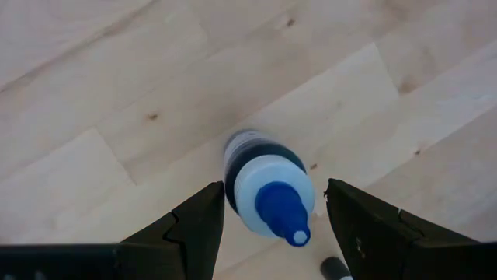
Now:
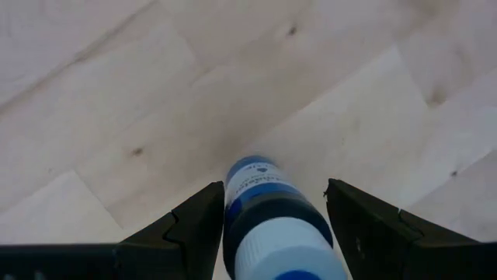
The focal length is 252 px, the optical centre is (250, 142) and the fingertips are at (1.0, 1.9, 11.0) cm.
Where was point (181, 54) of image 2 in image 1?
[194, 35]
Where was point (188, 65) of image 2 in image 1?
[199, 45]
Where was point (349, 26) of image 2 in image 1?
[337, 22]
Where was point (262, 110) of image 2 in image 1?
[260, 88]
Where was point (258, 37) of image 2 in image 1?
[261, 26]
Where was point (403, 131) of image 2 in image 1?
[377, 115]
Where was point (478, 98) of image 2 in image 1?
[439, 91]
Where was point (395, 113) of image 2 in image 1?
[371, 98]
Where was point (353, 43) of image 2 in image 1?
[340, 37]
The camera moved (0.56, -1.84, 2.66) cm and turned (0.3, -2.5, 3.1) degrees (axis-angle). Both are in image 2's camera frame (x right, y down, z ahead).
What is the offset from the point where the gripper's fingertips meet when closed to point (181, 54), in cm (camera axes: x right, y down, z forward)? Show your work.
Same point in image 1: (194, 35)
Lens distortion: small
Corrected for the turn = (194, 35) rotated by (-0.3, 2.5, -3.1) degrees = (200, 40)
Disparity in x = 200 − 181 = 19 px
Pixels from centre = 200 − 250 = -50 px
Depth = (focal length × move right − pixels from centre × move ahead) ÷ disparity = (252 × 0.56 − (-50) × 2.66) ÷ 19 = (141.12 − (-133)) ÷ 19 = 274.12 ÷ 19 = 14.4 cm
Right of the camera = (x − centre x) × depth ÷ focal length = (181 − 250) × 14.4 ÷ 252 = -3.9 cm
Down from the camera = (y − centre y) × depth ÷ focal length = (54 − 142) × 14.4 ÷ 252 = -5.0 cm
Offset = (right, down, depth) − fingertips = (-3.9, -5.0, 14.4) − (1.0, 1.9, 11.0) = (-4.9, -6.9, 3.4) cm
Is that point where the fingertips would close? no
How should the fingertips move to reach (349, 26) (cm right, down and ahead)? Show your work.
Same point in image 1: (337, 22)
Lens distortion: small
Corrected for the turn = (337, 22) rotated by (-0.3, 2.5, -3.1) degrees = (343, 17)
Disparity in y = 17 − 26 = -9 px, too small to triangulate
Estimated depth ≈ 14.8 cm
Right of the camera = (x − centre x) × depth ÷ focal length = (349 − 250) × 14.8 ÷ 252 = 5.8 cm
Down from the camera = (y − centre y) × depth ÷ focal length = (26 − 142) × 14.8 ÷ 252 = -6.8 cm
Offset = (right, down, depth) − fingertips = (5.8, -6.8, 14.8) − (1.0, 1.9, 11.0) = (4.8, -8.7, 3.8) cm
Is that point where the fingertips would close? no
